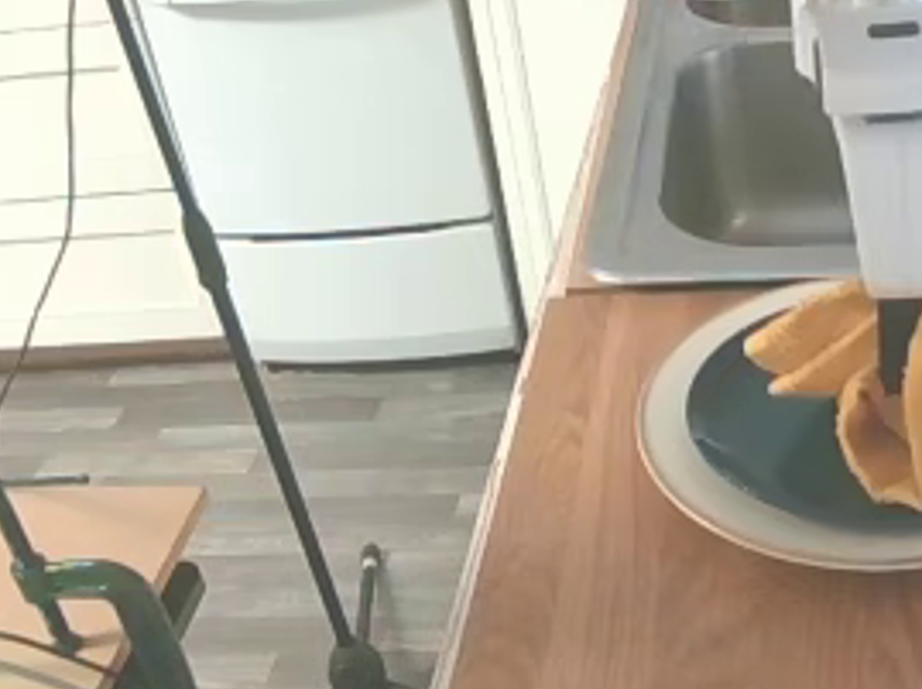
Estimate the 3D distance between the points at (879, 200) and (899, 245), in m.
0.021
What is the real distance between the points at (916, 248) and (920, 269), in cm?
0.9
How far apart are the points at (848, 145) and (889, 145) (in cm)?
1.7
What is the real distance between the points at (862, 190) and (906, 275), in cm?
4.2
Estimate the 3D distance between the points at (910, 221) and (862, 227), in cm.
2.0
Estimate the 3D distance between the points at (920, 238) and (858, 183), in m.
0.035
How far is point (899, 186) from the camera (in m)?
0.552
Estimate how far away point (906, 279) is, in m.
0.565
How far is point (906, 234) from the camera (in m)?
0.557
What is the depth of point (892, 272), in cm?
56.4
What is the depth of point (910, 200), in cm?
55.3
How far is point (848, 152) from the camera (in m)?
0.554
